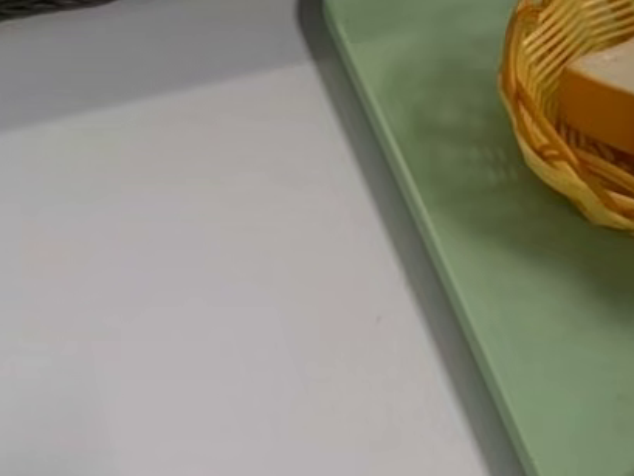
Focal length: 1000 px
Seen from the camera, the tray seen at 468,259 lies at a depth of 13.3 in.
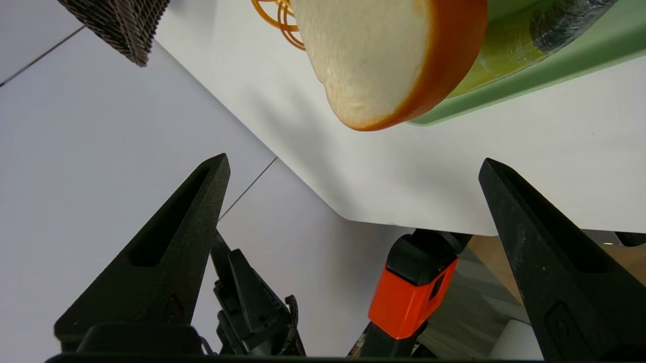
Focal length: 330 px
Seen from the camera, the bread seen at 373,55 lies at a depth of 5.0 in.
